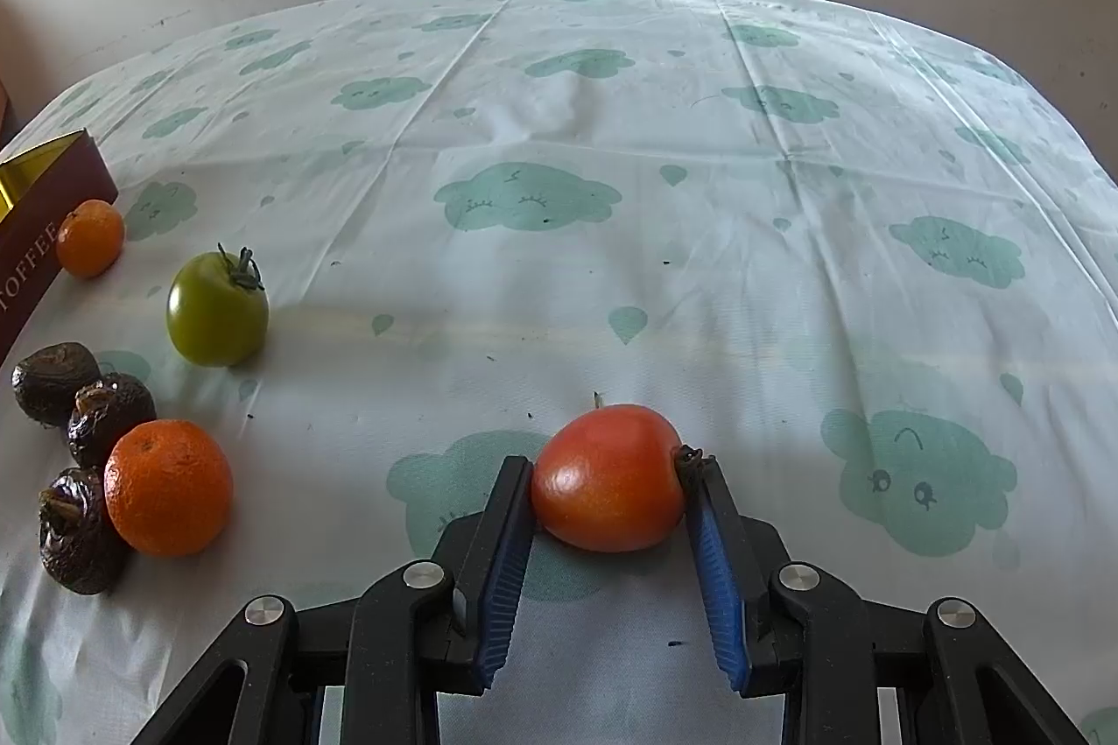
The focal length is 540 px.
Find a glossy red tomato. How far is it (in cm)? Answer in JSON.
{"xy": [608, 489], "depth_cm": 10.4}
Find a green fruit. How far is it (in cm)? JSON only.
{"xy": [219, 312], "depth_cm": 13.0}
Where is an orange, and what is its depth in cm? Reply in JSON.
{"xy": [165, 474], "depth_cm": 9.3}
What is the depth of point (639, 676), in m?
0.10
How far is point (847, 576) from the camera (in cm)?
11.3
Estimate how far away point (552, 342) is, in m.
0.16
